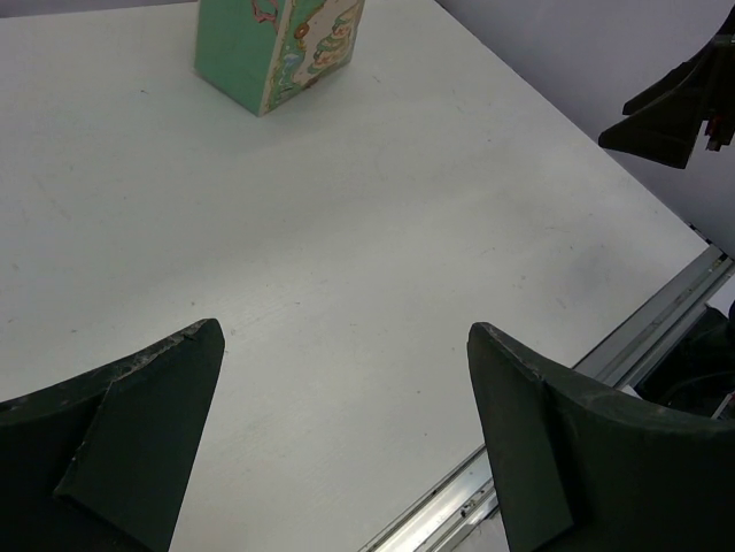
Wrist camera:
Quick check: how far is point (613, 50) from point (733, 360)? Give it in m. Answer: 0.51m
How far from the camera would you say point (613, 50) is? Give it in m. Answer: 0.70m
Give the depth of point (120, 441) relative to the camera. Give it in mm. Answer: 89mm
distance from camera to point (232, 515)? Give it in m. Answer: 0.33m
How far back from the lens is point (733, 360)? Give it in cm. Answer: 46cm
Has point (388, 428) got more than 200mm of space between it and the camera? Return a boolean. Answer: true
